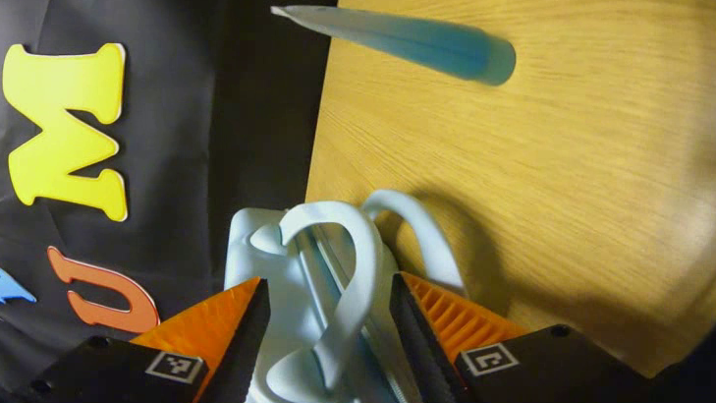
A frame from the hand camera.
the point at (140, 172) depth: 17 inches
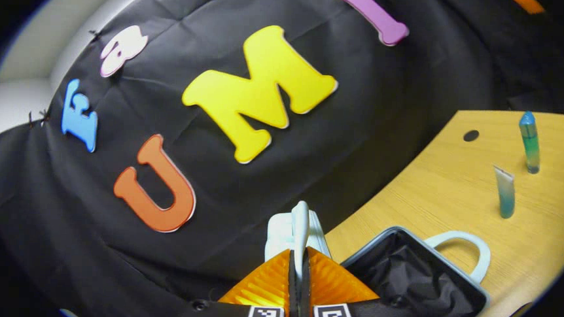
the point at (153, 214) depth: 22 inches
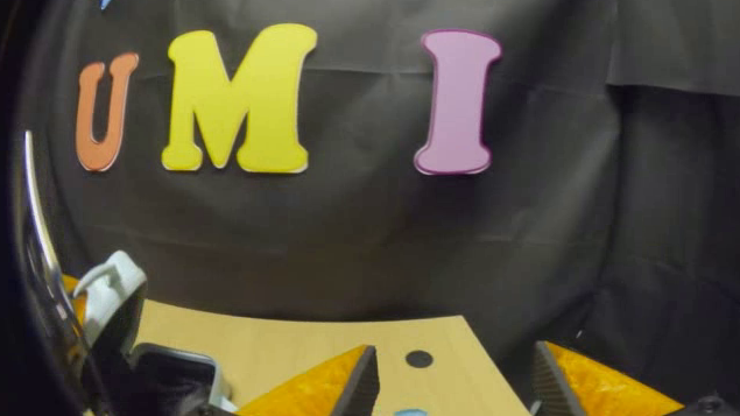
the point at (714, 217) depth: 23 inches
